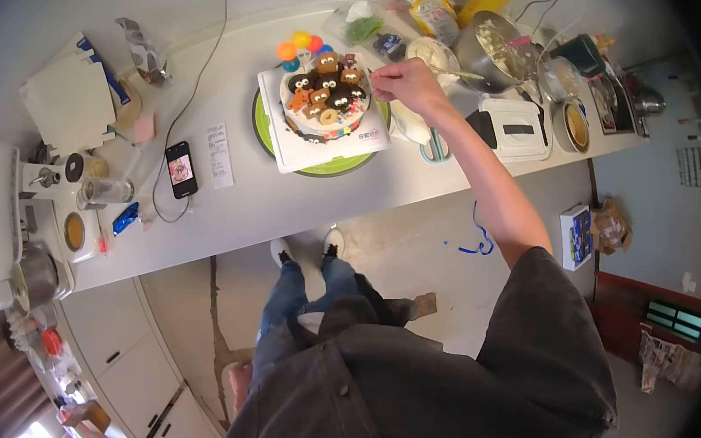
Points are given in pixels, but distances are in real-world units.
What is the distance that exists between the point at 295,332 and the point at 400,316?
0.699 ft

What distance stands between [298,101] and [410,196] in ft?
1.35

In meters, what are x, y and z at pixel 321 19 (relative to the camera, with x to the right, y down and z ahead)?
(-0.073, -0.590, 0.617)

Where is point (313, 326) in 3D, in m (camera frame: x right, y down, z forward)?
(-0.070, 0.209, 0.484)

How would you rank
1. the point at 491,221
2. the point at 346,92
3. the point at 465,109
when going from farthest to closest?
the point at 465,109, the point at 346,92, the point at 491,221

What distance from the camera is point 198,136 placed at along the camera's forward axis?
0.59 m

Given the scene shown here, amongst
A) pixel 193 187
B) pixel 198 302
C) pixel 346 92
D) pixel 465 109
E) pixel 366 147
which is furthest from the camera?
pixel 198 302

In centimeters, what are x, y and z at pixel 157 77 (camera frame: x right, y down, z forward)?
(-51.7, -39.5, 50.3)

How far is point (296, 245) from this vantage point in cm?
136.3

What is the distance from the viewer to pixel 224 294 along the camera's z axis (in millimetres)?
1403

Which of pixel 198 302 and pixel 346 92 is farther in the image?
pixel 198 302

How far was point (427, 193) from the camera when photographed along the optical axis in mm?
718

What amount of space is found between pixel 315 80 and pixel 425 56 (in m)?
0.43

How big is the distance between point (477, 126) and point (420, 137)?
0.518 ft

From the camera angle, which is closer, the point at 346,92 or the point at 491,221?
the point at 491,221

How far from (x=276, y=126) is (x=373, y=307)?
415mm

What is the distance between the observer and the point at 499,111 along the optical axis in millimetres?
559

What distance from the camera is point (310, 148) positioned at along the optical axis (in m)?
0.51

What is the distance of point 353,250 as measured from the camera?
1.50 meters

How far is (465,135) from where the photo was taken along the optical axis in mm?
305

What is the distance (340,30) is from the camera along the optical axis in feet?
2.05

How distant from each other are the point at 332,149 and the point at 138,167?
1.850 feet

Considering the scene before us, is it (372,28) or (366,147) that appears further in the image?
(372,28)
